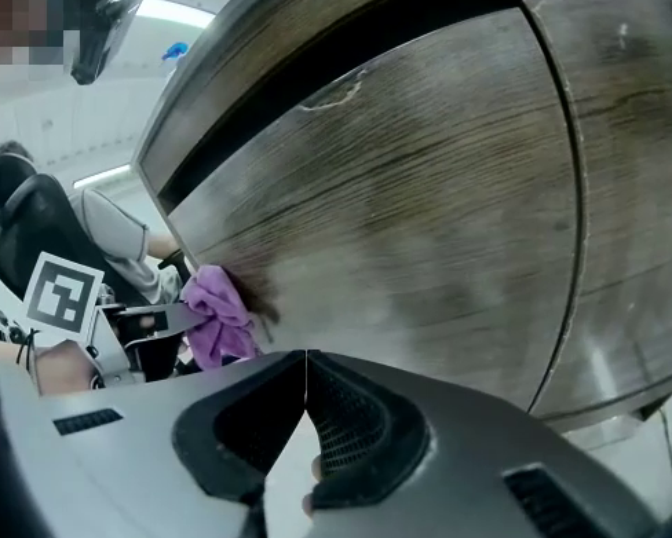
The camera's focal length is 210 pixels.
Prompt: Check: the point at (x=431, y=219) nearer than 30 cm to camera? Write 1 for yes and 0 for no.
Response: 1

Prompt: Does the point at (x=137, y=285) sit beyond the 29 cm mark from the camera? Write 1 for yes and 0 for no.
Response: 1

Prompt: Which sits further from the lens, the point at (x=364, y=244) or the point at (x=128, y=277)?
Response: The point at (x=128, y=277) is further away.

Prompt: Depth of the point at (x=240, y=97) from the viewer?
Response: About 10.9 cm.

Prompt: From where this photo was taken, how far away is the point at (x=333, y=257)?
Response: Its depth is about 16.8 cm.

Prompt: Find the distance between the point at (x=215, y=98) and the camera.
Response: 11.3 cm or so.

